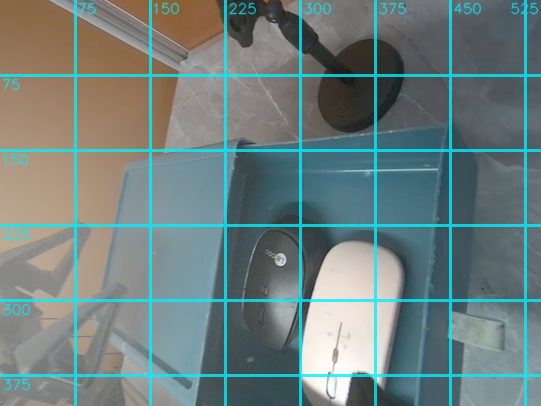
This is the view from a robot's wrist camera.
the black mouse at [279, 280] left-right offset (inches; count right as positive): 1.2
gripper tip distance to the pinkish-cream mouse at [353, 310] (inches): 5.8
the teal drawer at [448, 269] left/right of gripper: right
